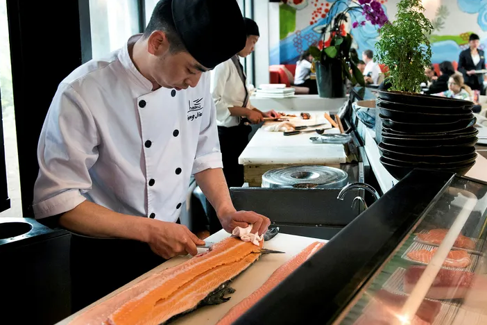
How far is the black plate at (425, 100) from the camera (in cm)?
171.2
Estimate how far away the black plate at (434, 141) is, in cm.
174.1
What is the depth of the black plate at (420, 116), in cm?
172.4
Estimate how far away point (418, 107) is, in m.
1.715
